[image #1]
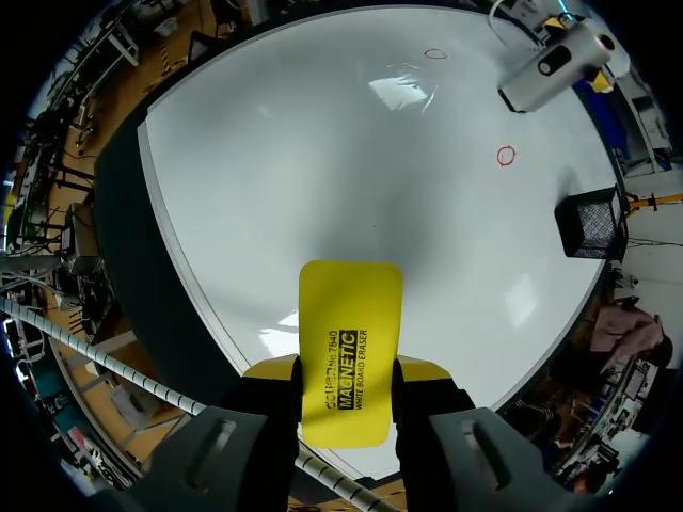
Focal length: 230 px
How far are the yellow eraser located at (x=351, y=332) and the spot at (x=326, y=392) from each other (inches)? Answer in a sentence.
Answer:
In the real scene, the yellow eraser located at (x=351, y=332) and the spot at (x=326, y=392) are separated by 1.3 inches, point to point.
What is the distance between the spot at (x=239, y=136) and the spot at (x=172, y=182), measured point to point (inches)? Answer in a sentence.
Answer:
The estimated distance from the spot at (x=172, y=182) to the spot at (x=239, y=136) is 3.4 inches.
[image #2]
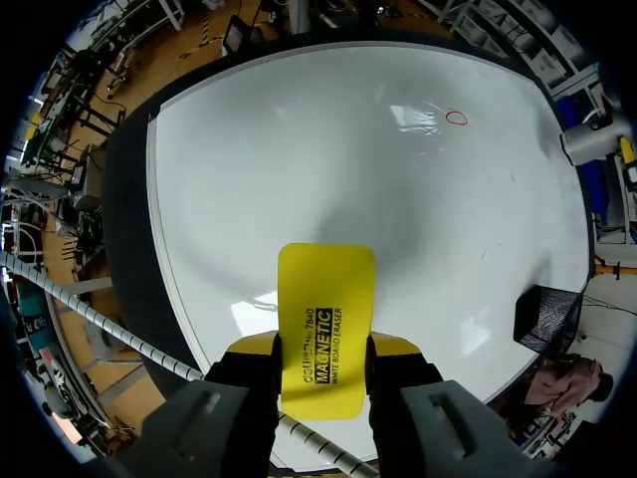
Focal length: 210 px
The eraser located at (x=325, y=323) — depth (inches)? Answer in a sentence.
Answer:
The camera sees the eraser located at (x=325, y=323) at a depth of 3.6 inches.
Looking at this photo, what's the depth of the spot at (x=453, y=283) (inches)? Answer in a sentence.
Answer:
In camera coordinates, the spot at (x=453, y=283) has a depth of 7.3 inches.
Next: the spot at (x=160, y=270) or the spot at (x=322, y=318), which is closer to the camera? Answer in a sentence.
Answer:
Between the spot at (x=160, y=270) and the spot at (x=322, y=318), the lens is nearest to the spot at (x=322, y=318).
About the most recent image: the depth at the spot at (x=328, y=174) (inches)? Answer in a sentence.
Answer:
The spot at (x=328, y=174) sits 7.2 inches from the camera.
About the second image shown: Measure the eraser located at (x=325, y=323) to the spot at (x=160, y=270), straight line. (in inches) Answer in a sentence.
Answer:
The eraser located at (x=325, y=323) and the spot at (x=160, y=270) are 7.8 inches apart.
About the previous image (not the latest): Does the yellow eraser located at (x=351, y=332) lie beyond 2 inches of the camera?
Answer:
yep
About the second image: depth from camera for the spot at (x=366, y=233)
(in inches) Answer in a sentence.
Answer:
Seen from the camera, the spot at (x=366, y=233) lies at a depth of 7.2 inches.
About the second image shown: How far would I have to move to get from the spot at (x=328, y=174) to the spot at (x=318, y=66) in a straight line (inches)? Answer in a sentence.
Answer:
From the spot at (x=328, y=174) to the spot at (x=318, y=66) it is 5.8 inches.
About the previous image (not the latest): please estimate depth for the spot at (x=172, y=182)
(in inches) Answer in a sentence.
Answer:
The distance between the lens and the spot at (x=172, y=182) is 6.6 inches.
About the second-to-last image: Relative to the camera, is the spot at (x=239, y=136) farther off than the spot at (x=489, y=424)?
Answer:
yep
